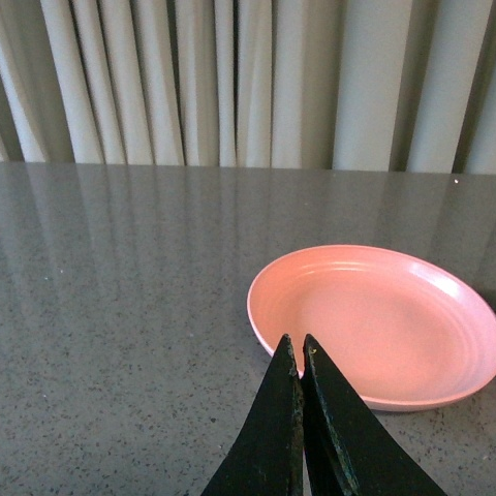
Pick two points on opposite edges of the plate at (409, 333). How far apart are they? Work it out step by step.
Physical span ≈ 19.3 cm
Edges: (262, 270), (492, 378)
Span in the image = sqrt((492 - 262)^2 + (378 - 270)^2) = 254 px
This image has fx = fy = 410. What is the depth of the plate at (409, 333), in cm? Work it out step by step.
Depth = focal length * physical span / span in the image = 410 * 19.3 / 254 = 31.2 cm
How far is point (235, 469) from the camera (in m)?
0.061
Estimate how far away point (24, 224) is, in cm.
50.4
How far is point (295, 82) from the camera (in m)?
0.638
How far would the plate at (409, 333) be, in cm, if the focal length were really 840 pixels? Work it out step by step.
Depth = focal length * physical span / span in the image = 840 * 19.3 / 254 = 63.8 cm
